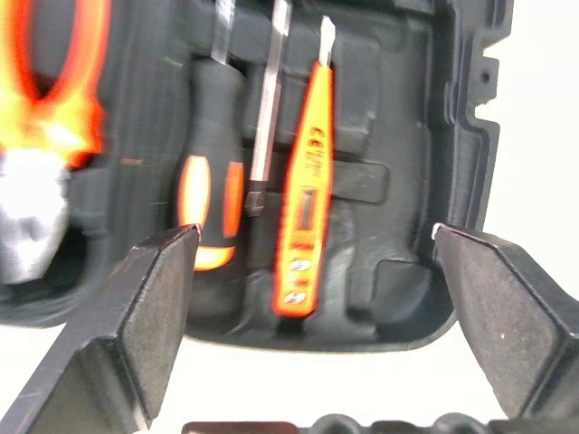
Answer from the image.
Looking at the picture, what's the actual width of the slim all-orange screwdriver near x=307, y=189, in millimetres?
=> ~19 millimetres
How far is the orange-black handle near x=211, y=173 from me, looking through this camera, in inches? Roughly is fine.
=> ~6 inches
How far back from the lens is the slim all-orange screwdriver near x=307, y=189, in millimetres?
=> ~147 millimetres
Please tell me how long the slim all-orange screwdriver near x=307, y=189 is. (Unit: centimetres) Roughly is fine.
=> ~11 centimetres
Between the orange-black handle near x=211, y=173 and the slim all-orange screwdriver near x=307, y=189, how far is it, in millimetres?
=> ~39 millimetres
